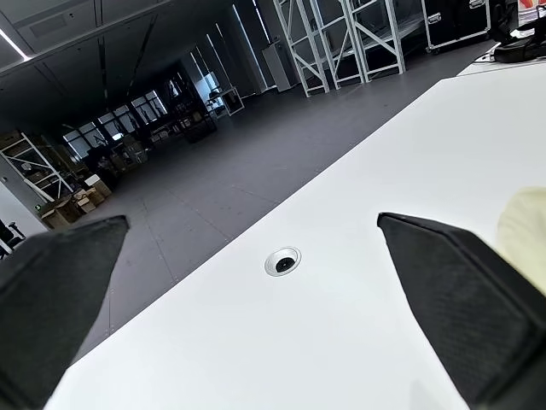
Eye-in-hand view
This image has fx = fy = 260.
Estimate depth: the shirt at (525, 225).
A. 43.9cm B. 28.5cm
B
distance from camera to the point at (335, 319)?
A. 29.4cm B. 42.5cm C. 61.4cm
A
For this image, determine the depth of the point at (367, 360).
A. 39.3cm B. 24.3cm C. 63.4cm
B
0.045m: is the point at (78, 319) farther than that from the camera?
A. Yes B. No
A
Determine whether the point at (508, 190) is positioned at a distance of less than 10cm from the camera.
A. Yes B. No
B
